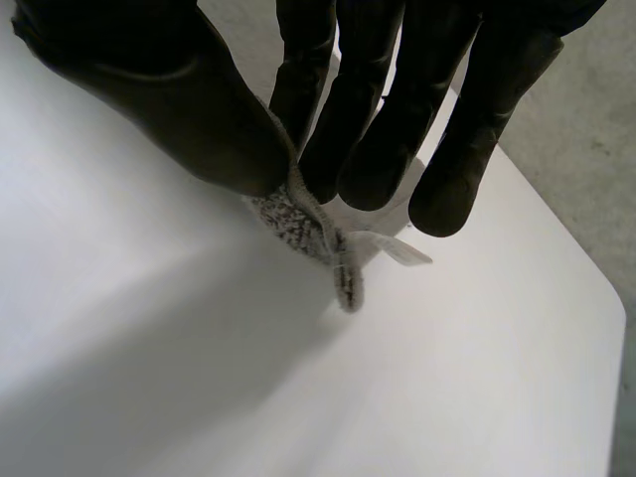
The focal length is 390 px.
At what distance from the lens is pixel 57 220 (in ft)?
0.702

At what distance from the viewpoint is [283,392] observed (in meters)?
0.243

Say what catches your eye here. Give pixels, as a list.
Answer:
- small white label (403, 250)

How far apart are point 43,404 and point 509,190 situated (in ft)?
2.019

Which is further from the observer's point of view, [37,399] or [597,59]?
[597,59]

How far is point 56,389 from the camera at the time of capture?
0.184m

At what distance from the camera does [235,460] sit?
0.208 meters

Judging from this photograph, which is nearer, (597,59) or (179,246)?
(179,246)

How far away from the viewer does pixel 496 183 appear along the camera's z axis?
0.585 m

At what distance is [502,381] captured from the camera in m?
0.365

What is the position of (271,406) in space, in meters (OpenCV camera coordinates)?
(-0.026, 0.103, 0.234)

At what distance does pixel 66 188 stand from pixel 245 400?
161mm

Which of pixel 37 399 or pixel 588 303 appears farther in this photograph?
pixel 588 303

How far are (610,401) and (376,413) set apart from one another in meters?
0.363

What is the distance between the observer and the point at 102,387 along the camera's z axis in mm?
192

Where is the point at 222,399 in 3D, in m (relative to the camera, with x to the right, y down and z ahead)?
(-0.052, 0.093, 0.220)

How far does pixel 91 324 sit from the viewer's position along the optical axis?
0.203 metres

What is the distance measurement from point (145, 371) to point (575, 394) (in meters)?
0.444
